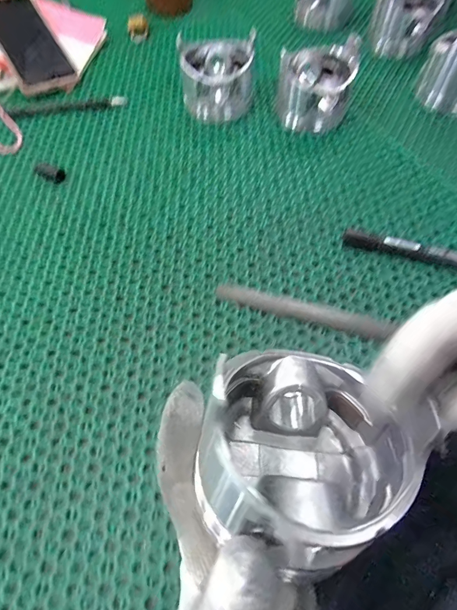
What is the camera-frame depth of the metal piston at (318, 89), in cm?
43.9
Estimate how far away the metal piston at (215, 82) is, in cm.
44.8
